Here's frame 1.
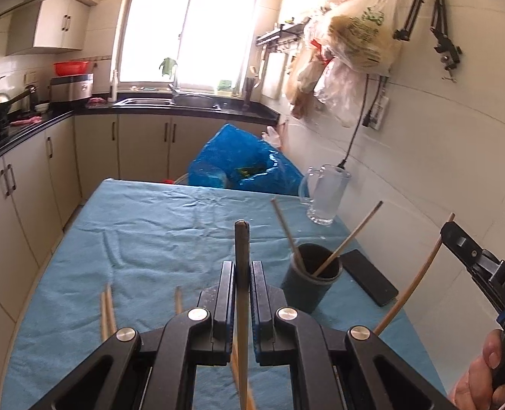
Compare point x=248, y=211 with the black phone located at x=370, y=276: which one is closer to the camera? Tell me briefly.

The black phone located at x=370, y=276 sits closer.

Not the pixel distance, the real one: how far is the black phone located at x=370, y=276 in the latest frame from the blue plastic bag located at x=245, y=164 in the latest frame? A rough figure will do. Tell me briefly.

Estimated: 66 cm.

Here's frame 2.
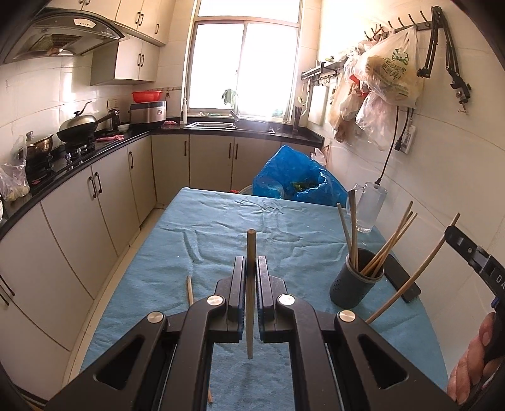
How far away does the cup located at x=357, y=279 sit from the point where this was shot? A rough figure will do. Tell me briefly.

28 cm.

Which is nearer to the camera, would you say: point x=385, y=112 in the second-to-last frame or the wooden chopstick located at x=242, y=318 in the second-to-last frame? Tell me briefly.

The wooden chopstick located at x=242, y=318 in the second-to-last frame sits closer.

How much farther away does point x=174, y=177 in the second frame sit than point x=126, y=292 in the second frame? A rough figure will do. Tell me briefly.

Point x=174, y=177 in the second frame is 132 cm farther back.

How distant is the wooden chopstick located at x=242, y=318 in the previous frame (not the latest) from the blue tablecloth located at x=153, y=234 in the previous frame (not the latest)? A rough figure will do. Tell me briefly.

Close to 39 cm.

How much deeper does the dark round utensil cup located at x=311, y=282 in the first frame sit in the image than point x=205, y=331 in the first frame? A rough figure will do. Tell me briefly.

Depth difference is 24 cm.

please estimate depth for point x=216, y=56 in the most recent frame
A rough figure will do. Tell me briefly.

Approximately 156 cm.

